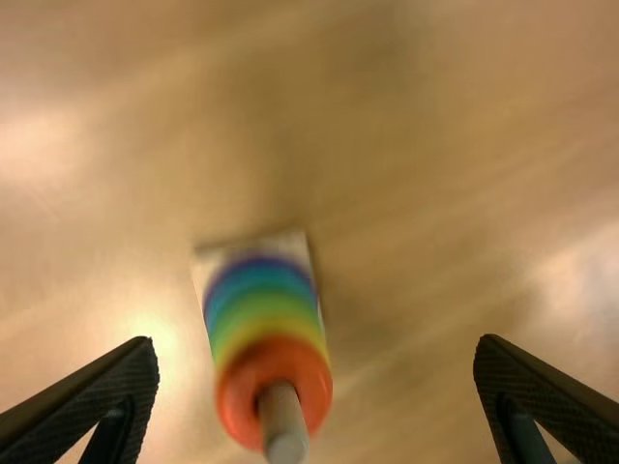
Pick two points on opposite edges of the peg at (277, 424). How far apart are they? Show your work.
Physical size ≈ 1.4 cm
Opposite edges: (261, 426), (304, 421)
Size in pixels = √((304 - 261)² + (426 - 421)²) = 43 px
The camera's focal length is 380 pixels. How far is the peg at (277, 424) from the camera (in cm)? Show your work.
Depth = focal length × physical size / size in pixels = 380 × 1.4 / 43 = 12.4 cm
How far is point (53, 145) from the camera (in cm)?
25.7
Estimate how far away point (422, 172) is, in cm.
31.1
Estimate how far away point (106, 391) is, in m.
0.067
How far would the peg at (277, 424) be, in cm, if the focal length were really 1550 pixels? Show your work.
Depth = focal length × physical size / size in pixels = 1550 × 1.4 / 43 = 50.5 cm
